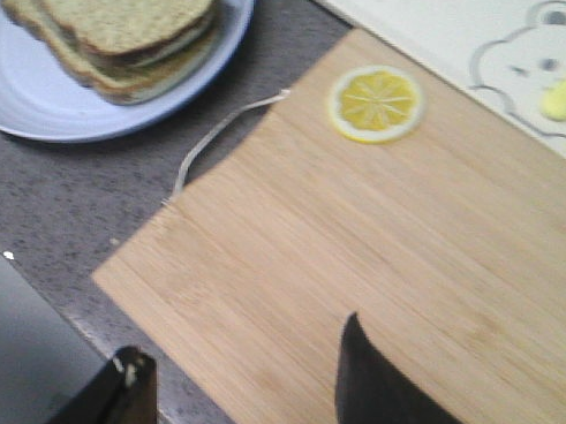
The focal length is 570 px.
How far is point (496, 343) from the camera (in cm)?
30.0
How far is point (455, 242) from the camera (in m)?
0.322
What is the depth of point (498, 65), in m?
0.376
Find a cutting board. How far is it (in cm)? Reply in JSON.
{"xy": [454, 233], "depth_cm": 32.4}
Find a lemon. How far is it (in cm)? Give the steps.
Location: (375, 103)
Edges: (327, 103), (423, 103)
Apparent size = 423 − 327 = 96 px
Physical size ≈ 5.8 cm
Depth = focal length × physical size ÷ apparent size = 570 × 5.8 ÷ 96 = 34.4 cm
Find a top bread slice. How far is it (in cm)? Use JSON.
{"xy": [123, 14], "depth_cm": 35.6}
